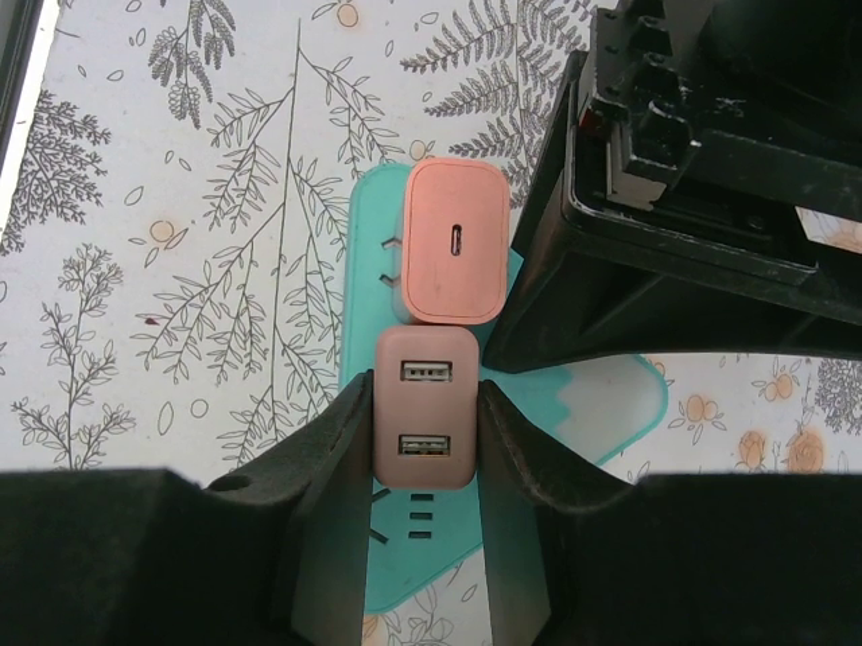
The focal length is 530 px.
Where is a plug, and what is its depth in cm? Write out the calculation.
Position in the image: (426, 364)
Opposite edges: (422, 488), (428, 326)
Apparent size = √((428 - 422)² + (488 - 326)²) = 162 px
Physical size ≈ 3.9 cm
Depth = focal length · physical size / apparent size = 530 · 3.9 / 162 = 12.8 cm
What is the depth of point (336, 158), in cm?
20.1
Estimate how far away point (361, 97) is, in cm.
20.3
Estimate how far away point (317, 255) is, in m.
0.199
